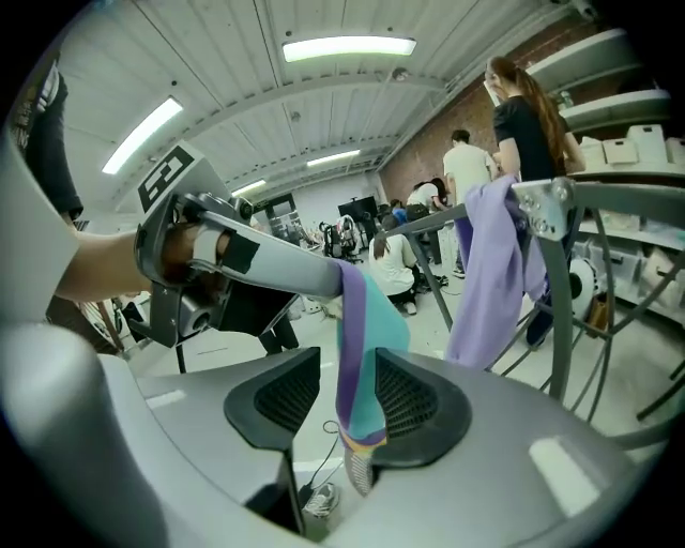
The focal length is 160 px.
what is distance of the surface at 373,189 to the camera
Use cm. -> 464 cm
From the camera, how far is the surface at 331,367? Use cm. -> 108 cm
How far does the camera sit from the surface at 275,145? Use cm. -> 249 cm
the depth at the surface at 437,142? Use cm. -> 227 cm
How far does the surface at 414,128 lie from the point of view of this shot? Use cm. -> 246 cm
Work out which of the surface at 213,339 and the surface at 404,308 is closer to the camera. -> the surface at 404,308
